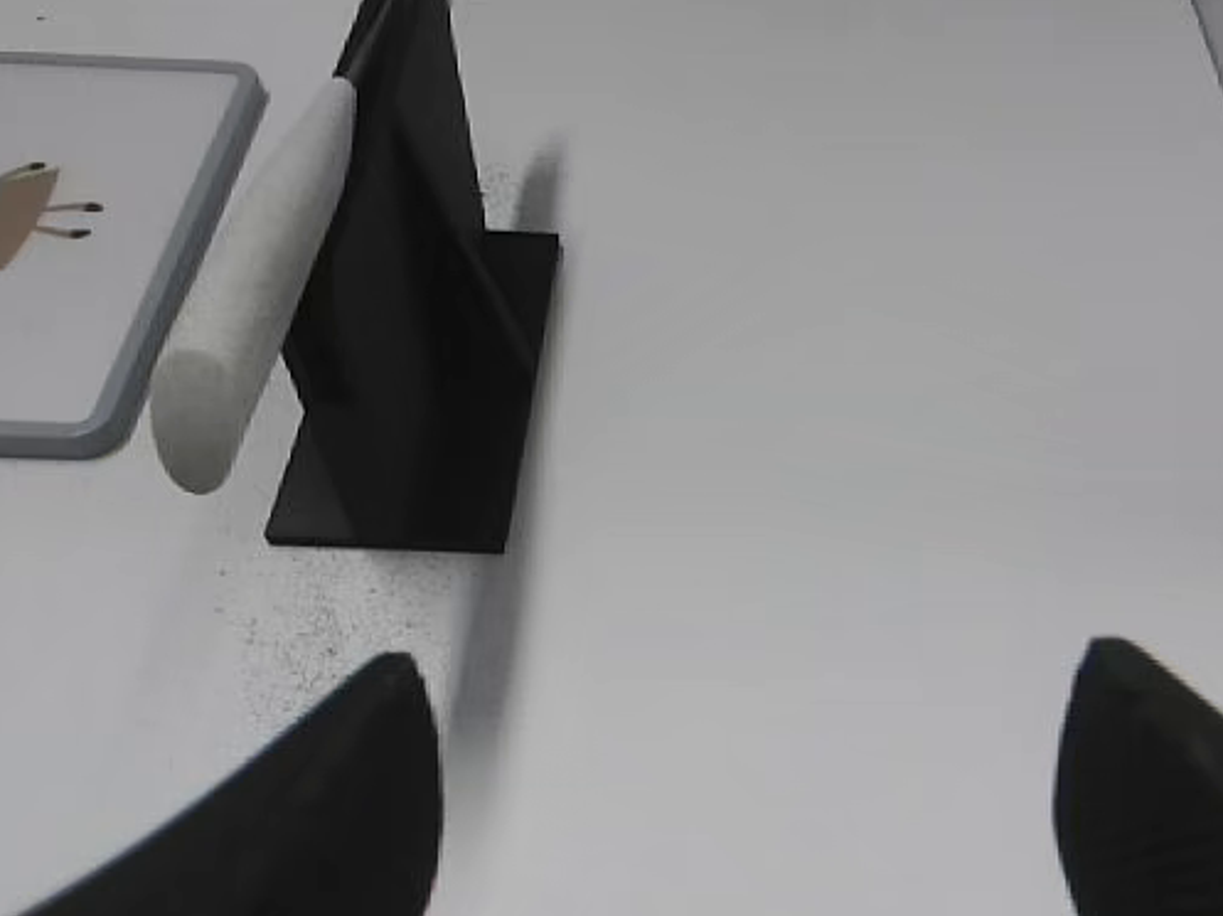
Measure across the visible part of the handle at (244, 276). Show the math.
Actual span ≈ 2.2 cm
Edge pixels: (208, 261), (298, 299)
Apparent span = √((298 − 208)² + (299 − 261)²) = 98 px
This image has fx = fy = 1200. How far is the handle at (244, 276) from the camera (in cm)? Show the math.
Depth = focal length × actual span / apparent span = 1200 × 2.2 / 98 = 26.9 cm
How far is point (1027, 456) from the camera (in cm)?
44.5
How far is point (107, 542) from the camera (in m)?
0.40
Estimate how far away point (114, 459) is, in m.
0.42
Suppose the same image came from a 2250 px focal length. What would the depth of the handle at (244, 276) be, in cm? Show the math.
Depth = focal length × actual span / apparent span = 2250 × 2.2 / 98 = 50.5 cm
